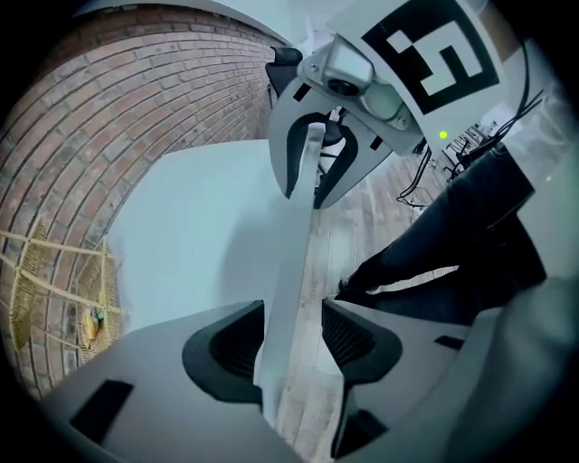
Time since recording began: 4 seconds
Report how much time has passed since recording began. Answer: 4 seconds have passed since recording began.
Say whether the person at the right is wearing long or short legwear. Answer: The person is wearing long, dark legwear.
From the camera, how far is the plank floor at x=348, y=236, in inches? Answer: approximately 39.5 inches
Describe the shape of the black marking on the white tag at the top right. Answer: It is a square marker with a blocky black and white pattern inside.
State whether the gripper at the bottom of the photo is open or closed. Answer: Partly open, around a strip
